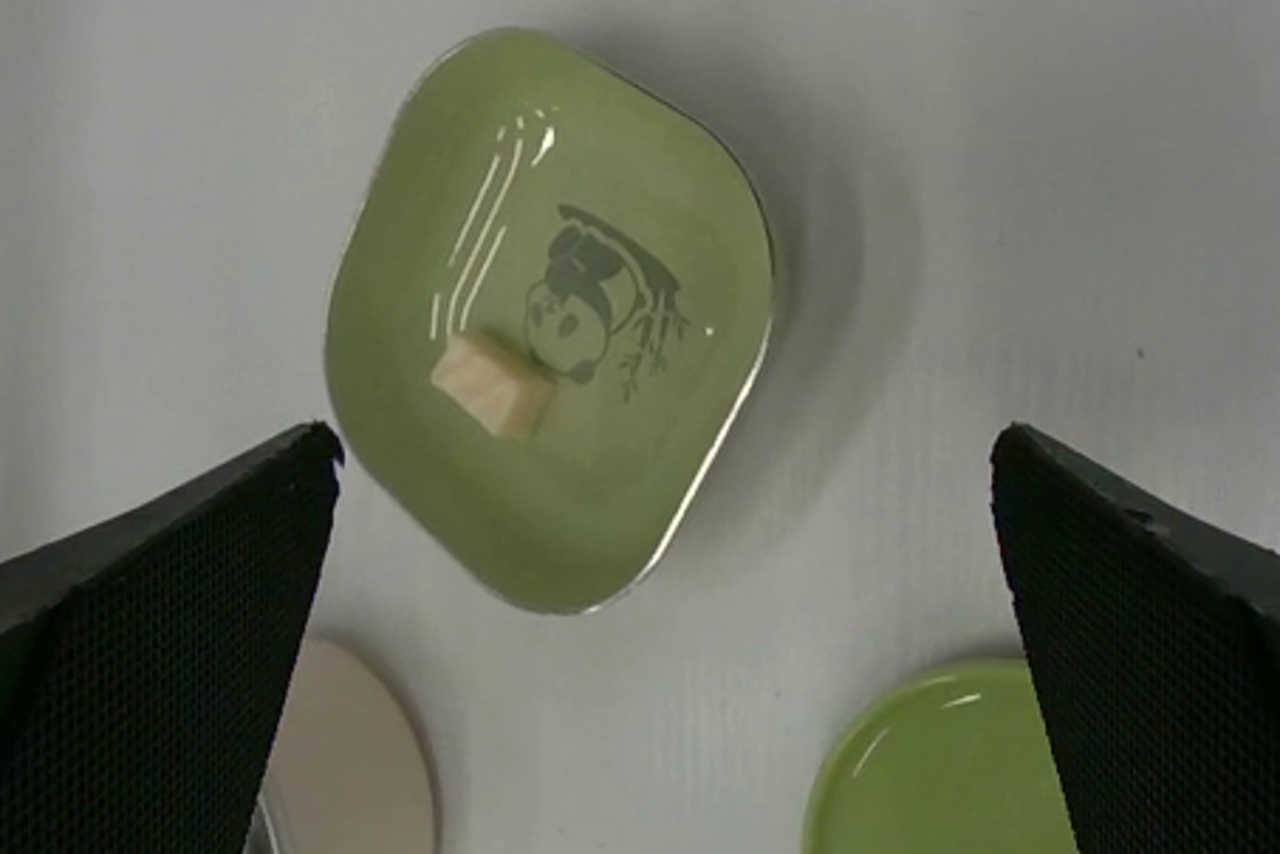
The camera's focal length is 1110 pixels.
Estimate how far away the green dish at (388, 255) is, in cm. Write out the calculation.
Real size ~ 14.2 cm
Edges: (428, 531), (655, 97)
Apparent size = sqrt((655 - 428)**2 + (531 - 97)**2) = 490 px
Depth = focal length * real size / apparent size = 1110 * 14.2 / 490 = 32.2 cm
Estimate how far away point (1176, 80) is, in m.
0.243
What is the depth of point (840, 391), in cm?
28.6
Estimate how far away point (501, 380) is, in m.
0.336
